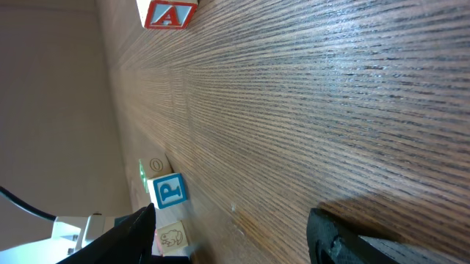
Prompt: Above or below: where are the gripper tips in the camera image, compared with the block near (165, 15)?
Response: Below.

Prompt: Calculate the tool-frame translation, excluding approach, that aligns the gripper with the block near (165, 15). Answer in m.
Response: Left: 0.042 metres and up: 0.076 metres.

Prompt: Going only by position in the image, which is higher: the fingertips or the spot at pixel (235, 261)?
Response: The fingertips.

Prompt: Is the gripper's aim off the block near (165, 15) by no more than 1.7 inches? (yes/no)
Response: No.

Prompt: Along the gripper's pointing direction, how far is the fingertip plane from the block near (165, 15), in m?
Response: Roughly 0.091 metres.

